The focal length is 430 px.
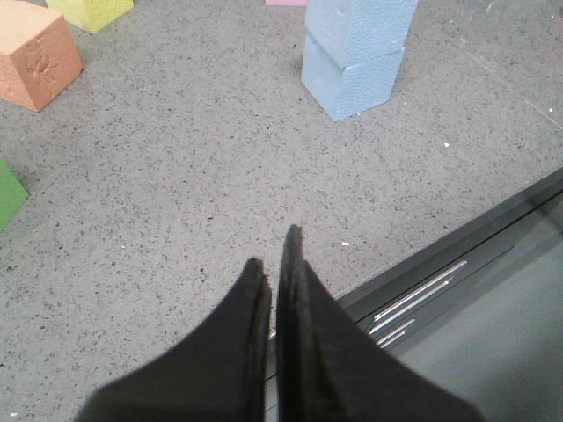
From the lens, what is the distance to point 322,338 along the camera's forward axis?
77 mm

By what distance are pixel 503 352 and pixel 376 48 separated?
976 mm

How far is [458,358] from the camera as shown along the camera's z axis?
102.8 cm

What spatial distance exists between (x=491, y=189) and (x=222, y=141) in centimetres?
22.3

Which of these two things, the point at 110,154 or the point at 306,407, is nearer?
the point at 306,407

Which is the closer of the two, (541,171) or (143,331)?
(143,331)

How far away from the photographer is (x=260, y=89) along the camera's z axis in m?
0.40

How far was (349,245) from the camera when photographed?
31.4 cm

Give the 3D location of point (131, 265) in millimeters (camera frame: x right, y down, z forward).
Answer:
(-104, 51, 298)

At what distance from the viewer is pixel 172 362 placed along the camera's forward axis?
68mm

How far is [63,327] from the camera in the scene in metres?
0.27

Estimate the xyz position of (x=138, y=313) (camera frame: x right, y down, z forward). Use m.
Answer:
(-0.093, 0.079, 0.280)

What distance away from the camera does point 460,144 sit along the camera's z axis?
375 mm

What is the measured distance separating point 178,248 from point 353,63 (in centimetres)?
19.3

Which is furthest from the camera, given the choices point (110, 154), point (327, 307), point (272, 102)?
point (272, 102)

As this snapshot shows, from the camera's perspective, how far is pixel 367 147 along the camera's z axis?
0.37 m

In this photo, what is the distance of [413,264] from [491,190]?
0.09 meters

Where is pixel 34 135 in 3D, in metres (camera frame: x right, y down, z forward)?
(-0.204, -0.046, 0.359)

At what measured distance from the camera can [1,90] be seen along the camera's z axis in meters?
0.37

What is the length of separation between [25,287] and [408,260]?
0.27 meters

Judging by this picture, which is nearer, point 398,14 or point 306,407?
point 306,407

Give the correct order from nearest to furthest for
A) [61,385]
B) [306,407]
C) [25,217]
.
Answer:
1. [306,407]
2. [61,385]
3. [25,217]

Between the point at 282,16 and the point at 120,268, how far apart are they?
1.045 ft
